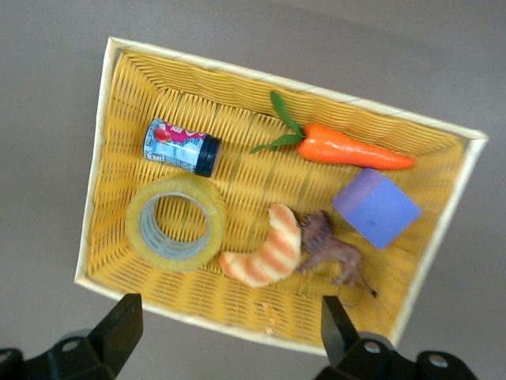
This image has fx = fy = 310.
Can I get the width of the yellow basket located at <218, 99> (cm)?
roughly 38.2 cm
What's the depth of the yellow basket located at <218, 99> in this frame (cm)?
It's 34.9 cm away.
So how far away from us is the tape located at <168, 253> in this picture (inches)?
14.2 in.
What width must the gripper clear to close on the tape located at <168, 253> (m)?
0.111 m or so.
